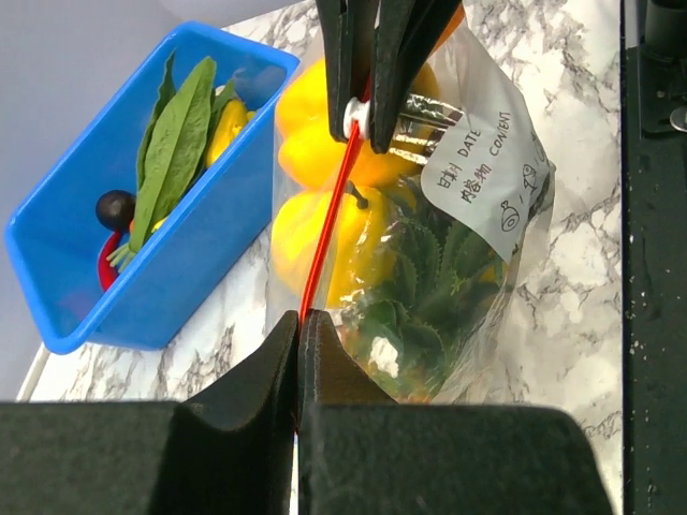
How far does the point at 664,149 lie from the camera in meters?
0.400

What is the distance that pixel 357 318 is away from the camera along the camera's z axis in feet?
0.612

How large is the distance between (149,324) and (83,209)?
0.850 feet

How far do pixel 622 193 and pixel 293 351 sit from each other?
388 mm

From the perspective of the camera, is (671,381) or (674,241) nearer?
(671,381)

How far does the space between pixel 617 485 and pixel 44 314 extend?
0.535 m

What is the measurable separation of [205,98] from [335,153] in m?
0.433

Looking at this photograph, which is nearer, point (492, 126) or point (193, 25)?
point (492, 126)

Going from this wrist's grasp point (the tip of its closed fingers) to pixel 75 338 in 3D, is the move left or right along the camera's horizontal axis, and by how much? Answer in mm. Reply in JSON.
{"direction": "left", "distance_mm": 248}

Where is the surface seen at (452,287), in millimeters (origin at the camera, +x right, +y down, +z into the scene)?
(45, 12, 197)

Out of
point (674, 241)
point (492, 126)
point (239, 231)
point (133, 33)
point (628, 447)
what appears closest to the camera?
point (492, 126)

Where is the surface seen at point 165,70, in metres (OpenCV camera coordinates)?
(-0.232, -0.244, 0.598)

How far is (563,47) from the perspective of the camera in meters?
0.493

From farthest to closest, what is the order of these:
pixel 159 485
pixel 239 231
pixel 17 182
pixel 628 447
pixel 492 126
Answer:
pixel 17 182 → pixel 239 231 → pixel 628 447 → pixel 492 126 → pixel 159 485

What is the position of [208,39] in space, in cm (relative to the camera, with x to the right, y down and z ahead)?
(-17.4, -28.1, 59.2)

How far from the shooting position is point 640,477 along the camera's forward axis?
31.1 centimetres

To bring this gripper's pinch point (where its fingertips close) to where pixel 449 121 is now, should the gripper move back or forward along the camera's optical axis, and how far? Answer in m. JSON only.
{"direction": "forward", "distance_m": 0.049}

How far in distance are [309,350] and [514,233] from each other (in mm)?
127

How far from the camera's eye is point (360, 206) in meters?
0.193

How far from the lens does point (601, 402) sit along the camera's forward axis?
0.339 metres

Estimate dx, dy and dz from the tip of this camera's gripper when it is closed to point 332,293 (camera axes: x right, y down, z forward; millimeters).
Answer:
(8, -6, 41)

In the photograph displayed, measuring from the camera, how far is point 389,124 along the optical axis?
0.181 metres

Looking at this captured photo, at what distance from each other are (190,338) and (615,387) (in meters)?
0.429

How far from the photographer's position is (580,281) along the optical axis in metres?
0.382

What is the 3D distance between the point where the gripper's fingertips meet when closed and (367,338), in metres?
0.045

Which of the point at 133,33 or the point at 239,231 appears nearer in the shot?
the point at 239,231

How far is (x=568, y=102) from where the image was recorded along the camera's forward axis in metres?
0.460
